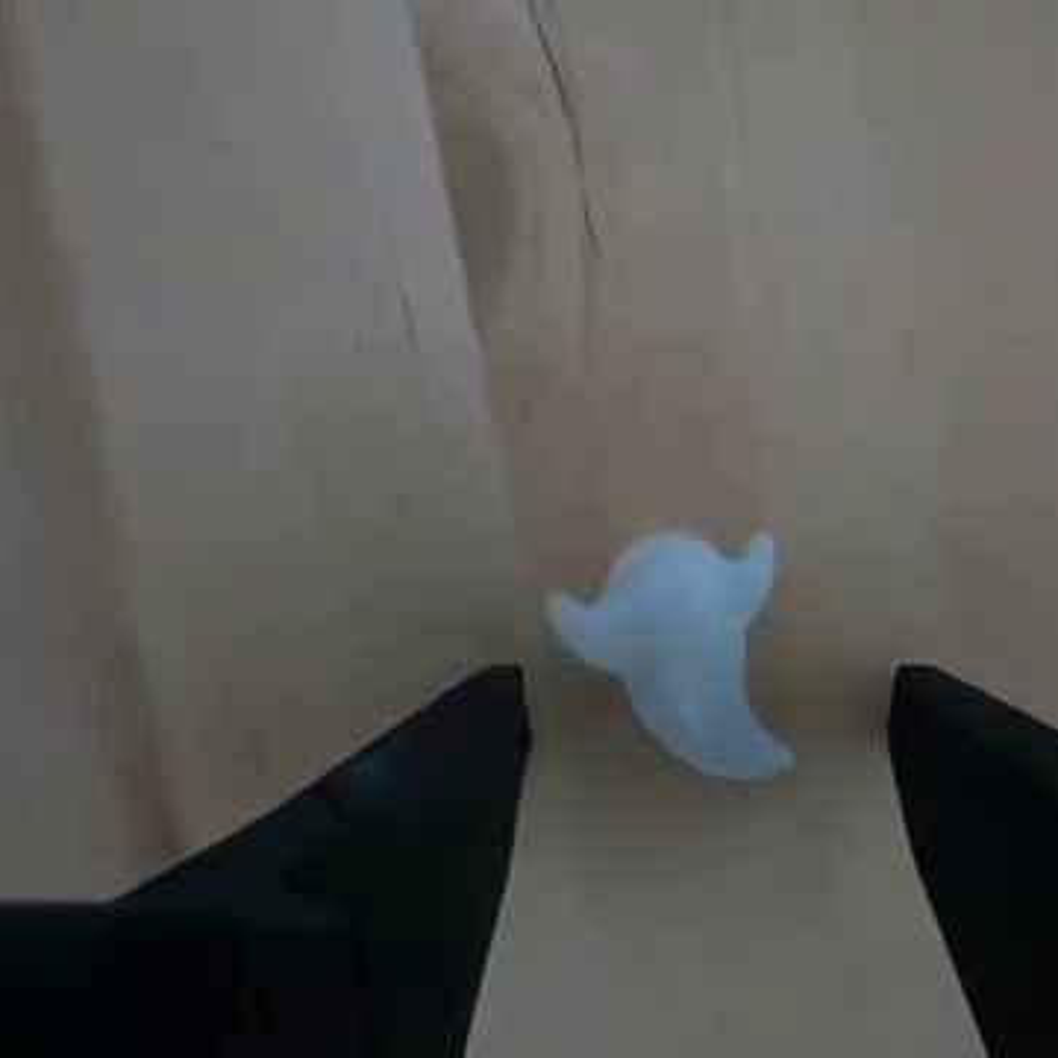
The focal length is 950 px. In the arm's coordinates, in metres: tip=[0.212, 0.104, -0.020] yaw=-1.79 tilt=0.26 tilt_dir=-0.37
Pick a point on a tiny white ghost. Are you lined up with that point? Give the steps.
Tiny white ghost: at (677, 648)
Where the gripper would land: (712, 692)
Error right in the picture ≈ -0.004 m
Error up in the picture ≈ 0.006 m
Picture right, in the arm's axes = (cos(yaw), sin(yaw)) = (cos(-1.79), sin(-1.79)) = (-0.217, -0.976)
Picture up, in the arm's axes = (-sin(yaw), cos(yaw)) = (0.976, -0.217)
Move = error right · picture right + error up · picture up = -0.004 · (-0.217, -0.976) + 0.006 · (0.976, -0.217) = (0.007, 0.003) m
Target = tip + move = (0.212, 0.104) + (0.007, 0.003) = (0.219, 0.107) m
Length of the move = √(0.007² + 0.003²) = 0.008 m
Lined up (within 0.02 m)? 0.008 < 0.02, so yes
